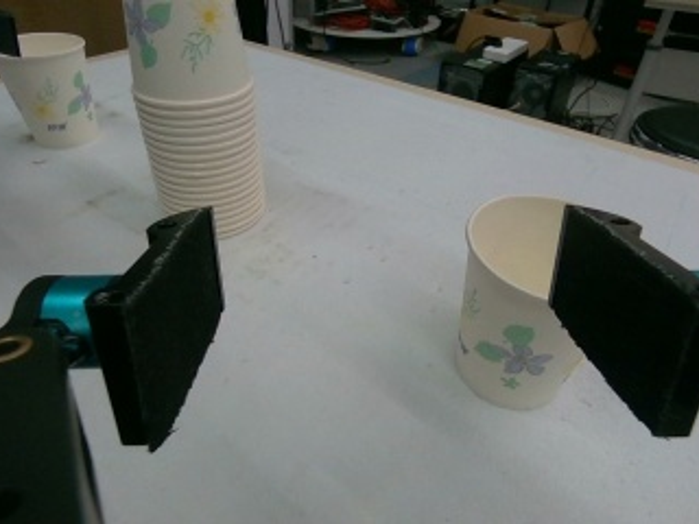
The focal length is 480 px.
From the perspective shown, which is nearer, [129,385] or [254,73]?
[129,385]

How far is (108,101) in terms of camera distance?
1.651ft

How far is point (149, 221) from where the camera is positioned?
13.09 inches

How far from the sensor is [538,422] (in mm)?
219

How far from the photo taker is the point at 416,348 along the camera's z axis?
0.25 meters

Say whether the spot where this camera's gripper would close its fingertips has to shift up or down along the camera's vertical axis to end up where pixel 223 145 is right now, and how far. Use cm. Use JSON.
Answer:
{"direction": "up", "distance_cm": 7.6}

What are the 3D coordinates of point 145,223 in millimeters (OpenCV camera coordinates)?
(-142, -27, 331)

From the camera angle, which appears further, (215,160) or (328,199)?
(328,199)

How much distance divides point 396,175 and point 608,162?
19.6cm

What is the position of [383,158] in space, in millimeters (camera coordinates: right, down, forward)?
(30, -91, 416)

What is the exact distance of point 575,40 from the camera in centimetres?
236.6

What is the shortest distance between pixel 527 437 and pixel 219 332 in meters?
0.16

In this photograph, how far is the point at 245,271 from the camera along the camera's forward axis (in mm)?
294

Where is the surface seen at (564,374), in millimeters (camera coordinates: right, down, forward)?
(94, 49, 208)

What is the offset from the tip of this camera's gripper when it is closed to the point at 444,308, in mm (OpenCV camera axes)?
(46, 21, 162)

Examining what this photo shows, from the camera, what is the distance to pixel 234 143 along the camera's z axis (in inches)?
11.36

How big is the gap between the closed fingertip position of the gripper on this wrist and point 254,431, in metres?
0.13

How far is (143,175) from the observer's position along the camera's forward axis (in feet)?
1.26

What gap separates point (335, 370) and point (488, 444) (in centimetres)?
7.9

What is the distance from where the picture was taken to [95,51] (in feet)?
5.93

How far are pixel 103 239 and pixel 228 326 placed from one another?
0.12 m

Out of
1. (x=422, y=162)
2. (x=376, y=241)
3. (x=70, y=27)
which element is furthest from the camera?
(x=70, y=27)

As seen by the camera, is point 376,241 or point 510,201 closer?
point 510,201

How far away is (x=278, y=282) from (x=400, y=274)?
2.98 inches

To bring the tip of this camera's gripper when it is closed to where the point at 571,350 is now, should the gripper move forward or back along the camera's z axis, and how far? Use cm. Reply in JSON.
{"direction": "forward", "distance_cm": 7.8}

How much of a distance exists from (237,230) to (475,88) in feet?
4.77

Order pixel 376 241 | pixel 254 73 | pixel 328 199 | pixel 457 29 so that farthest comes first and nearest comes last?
1. pixel 457 29
2. pixel 254 73
3. pixel 328 199
4. pixel 376 241
